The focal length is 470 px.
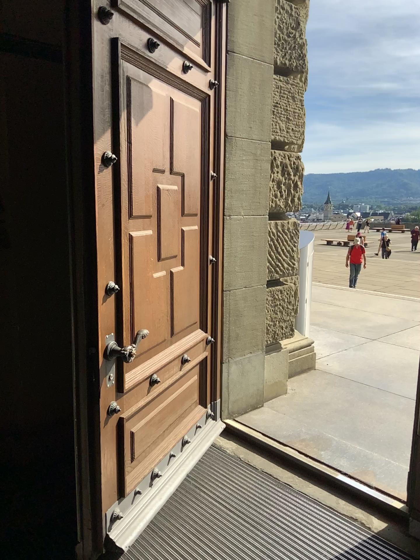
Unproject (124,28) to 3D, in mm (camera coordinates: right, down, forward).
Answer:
(-343, -997, 1892)

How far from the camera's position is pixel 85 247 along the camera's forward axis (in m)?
1.80

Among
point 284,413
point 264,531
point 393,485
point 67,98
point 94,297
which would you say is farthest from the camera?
point 284,413

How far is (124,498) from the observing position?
212 centimetres

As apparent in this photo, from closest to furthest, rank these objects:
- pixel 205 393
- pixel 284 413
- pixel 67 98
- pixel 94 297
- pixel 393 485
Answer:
1. pixel 94 297
2. pixel 393 485
3. pixel 67 98
4. pixel 205 393
5. pixel 284 413

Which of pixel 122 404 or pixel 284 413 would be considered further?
pixel 284 413

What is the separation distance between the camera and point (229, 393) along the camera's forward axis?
3354 mm

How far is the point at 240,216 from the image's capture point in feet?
10.5

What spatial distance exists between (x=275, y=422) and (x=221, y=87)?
2273 mm

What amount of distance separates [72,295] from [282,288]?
6.95 feet

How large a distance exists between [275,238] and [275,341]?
0.83 m

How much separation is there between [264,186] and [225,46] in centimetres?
94

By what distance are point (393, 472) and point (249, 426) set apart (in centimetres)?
99

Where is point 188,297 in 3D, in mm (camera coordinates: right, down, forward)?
(-124, 139, 2742)

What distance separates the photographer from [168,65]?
225 cm

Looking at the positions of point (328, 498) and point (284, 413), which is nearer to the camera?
point (328, 498)

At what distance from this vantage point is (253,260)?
11.0 feet

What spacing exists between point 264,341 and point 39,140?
6.87 feet

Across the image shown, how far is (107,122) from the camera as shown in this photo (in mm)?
1834

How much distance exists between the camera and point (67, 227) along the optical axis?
2.74 metres

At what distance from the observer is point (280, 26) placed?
10.7 ft

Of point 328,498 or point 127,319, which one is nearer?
point 127,319

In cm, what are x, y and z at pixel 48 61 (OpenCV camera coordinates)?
(-89, -117, 257)
